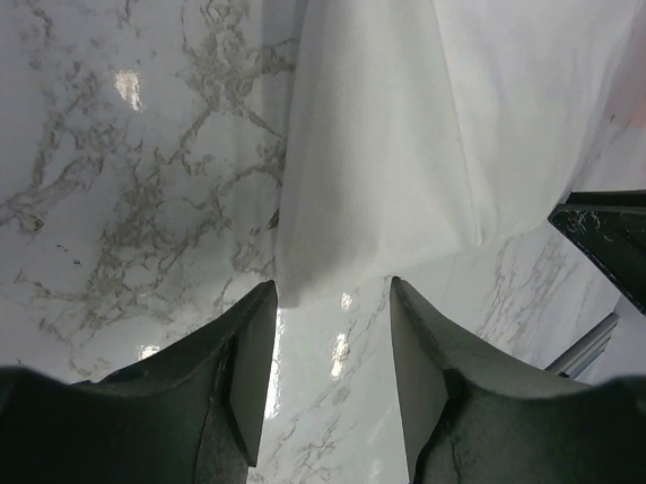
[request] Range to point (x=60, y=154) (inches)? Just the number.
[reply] 4.2
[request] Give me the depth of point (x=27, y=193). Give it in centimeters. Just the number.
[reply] 10.6
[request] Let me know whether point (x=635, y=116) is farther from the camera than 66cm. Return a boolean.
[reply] False
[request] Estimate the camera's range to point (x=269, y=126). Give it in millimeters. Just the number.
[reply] 141
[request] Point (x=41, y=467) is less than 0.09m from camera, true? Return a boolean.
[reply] True
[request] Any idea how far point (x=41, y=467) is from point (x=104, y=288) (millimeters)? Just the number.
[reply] 100
